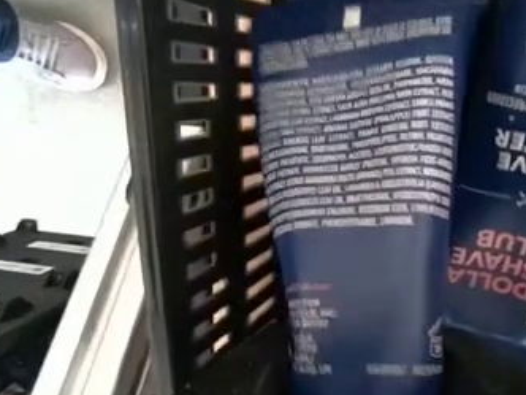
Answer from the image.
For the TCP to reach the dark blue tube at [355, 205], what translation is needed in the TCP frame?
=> 0.003 m to the left / 0.033 m up / 0.013 m back
